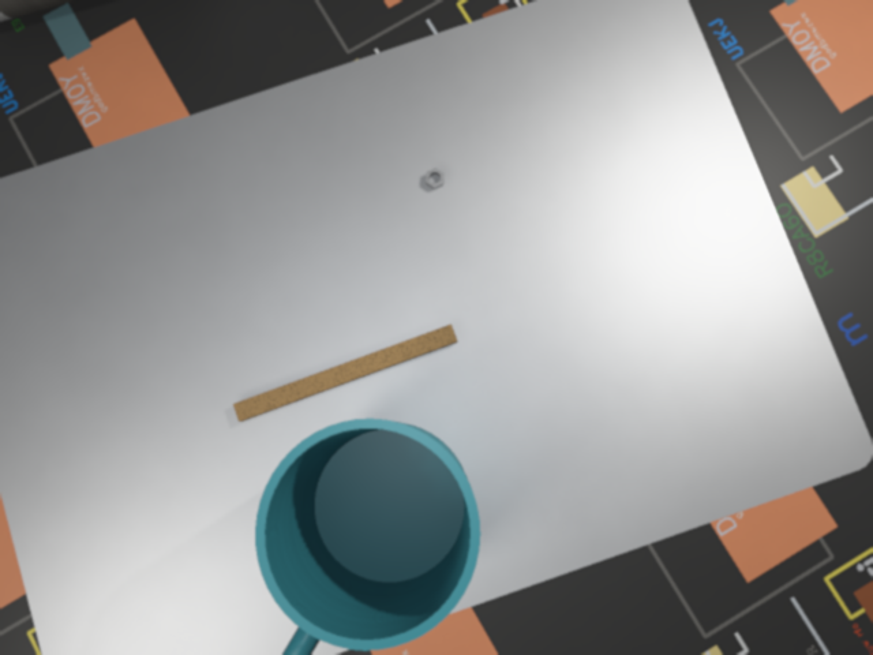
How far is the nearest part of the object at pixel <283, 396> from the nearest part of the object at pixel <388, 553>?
approx. 24 millimetres

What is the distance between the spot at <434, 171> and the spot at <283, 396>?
approx. 144 millimetres

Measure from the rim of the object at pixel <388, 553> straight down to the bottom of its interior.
approx. 103 millimetres

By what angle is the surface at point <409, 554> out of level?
approx. 0°

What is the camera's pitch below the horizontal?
approx. 82°

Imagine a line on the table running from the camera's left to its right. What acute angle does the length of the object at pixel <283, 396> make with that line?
approx. 20°

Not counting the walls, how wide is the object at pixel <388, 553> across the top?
approx. 78 millimetres

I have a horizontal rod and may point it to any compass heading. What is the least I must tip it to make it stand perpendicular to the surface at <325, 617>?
approx. 0°

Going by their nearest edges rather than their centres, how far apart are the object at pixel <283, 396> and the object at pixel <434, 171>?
approx. 75 millimetres

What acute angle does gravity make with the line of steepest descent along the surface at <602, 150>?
approx. 90°

